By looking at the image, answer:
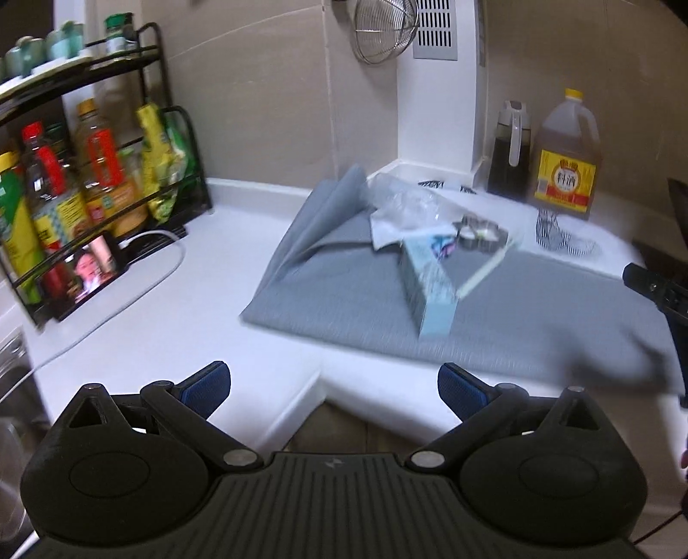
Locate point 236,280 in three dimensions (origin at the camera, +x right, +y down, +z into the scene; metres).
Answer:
(-0.132, -0.009, 0.401)

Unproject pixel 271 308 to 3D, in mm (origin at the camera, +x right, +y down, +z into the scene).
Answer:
(-69, 21, 322)

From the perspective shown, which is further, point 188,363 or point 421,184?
point 421,184

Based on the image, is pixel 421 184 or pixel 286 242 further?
pixel 421 184

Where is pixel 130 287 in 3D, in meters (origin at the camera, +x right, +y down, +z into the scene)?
(-0.311, 0.000, 0.406)

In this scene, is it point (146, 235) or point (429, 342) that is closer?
point (429, 342)

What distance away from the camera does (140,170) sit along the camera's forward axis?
472 millimetres

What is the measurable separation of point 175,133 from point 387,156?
0.391 m

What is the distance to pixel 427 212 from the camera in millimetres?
396

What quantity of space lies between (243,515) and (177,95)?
666mm

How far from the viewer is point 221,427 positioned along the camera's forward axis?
0.238 m

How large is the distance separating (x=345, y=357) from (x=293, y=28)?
41.3 centimetres

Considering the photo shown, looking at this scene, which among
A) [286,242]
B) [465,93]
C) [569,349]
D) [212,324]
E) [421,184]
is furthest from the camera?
[421,184]

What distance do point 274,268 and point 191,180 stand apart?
0.312 meters

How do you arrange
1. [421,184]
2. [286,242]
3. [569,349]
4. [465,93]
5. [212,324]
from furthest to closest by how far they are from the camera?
[421,184], [465,93], [286,242], [212,324], [569,349]

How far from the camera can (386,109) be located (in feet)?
1.606

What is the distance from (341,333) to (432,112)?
0.445 m

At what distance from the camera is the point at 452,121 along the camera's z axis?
49.3cm

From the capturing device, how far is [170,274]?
1.396 ft

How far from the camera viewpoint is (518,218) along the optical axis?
0.461 metres

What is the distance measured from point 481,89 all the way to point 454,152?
145mm

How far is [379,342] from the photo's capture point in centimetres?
28.3

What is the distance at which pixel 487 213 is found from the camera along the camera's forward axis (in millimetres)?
481
